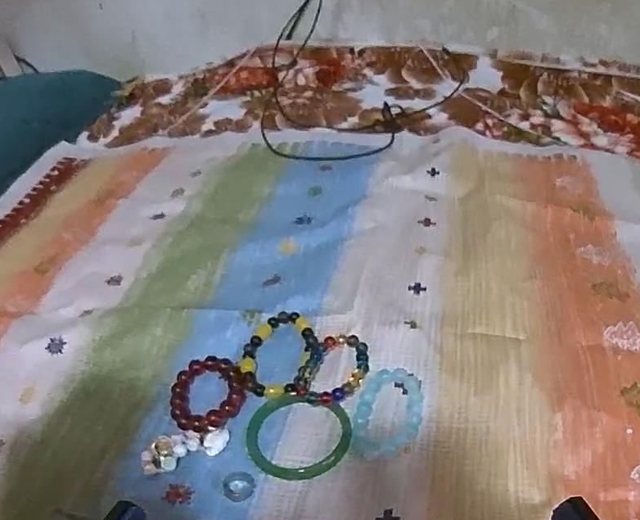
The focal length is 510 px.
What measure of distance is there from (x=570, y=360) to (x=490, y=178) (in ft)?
1.04

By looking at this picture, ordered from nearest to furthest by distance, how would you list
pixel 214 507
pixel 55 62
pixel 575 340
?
pixel 214 507 < pixel 575 340 < pixel 55 62

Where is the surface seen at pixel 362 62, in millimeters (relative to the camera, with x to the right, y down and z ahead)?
(75, -395, 945)

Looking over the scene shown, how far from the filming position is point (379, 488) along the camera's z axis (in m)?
0.29

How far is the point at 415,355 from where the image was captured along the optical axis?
1.245ft

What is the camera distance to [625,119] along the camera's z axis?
2.366ft

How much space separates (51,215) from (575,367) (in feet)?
2.37

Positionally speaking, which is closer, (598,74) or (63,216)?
(63,216)

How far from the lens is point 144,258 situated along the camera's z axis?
1.809 ft

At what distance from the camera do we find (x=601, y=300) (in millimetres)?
415

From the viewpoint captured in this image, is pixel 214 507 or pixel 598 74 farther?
pixel 598 74

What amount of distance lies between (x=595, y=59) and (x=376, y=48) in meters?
0.43

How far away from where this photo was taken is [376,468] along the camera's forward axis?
301mm

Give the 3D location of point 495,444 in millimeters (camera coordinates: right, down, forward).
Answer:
(117, 120, 304)

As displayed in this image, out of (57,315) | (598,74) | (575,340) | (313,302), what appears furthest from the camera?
(598,74)

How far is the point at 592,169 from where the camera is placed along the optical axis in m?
0.64

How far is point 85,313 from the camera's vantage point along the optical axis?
0.48m

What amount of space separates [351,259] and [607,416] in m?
0.28

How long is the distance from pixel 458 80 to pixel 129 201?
1.912 ft

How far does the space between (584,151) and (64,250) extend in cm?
74.4

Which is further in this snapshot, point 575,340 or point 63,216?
point 63,216

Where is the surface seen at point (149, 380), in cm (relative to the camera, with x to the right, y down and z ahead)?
(-14.4, 9.5, 39.5)

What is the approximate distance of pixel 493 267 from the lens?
1.522 feet
